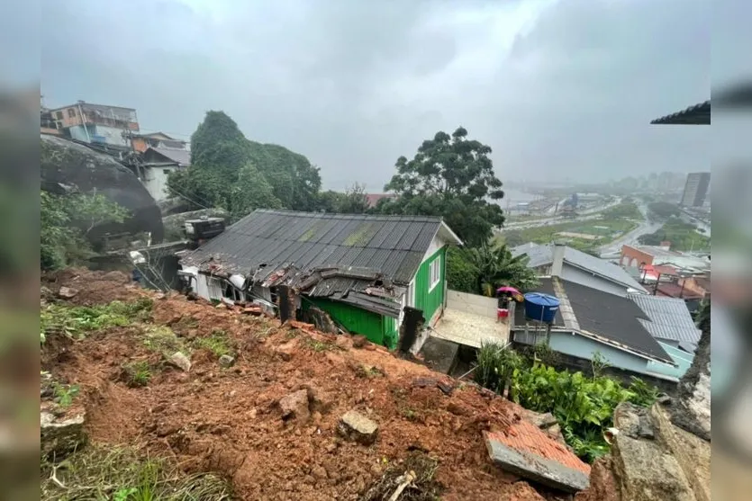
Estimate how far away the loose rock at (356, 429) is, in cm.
266.6
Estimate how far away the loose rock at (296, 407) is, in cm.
278.5
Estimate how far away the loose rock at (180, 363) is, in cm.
351.6
